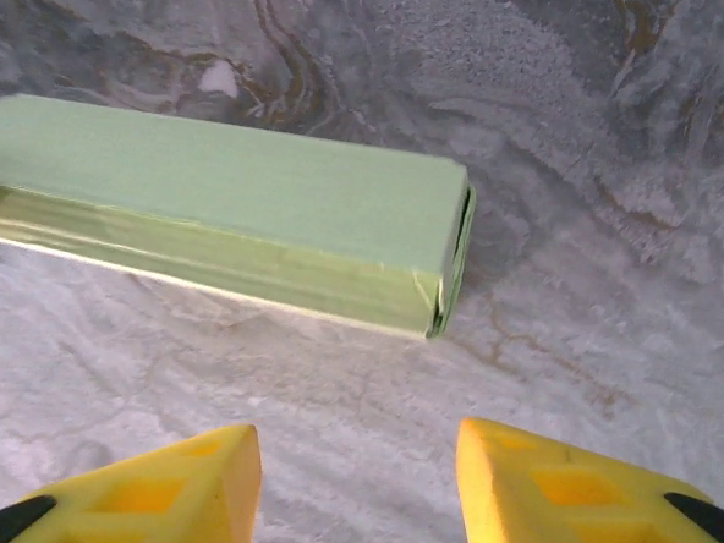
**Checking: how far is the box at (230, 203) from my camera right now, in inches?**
5.1 in

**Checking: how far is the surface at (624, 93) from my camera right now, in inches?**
8.2 in

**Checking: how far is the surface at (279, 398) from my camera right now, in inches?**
9.4 in

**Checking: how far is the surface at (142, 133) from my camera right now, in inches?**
5.7 in

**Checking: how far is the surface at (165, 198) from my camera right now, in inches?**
5.1 in

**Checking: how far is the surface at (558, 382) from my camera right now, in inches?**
8.5 in

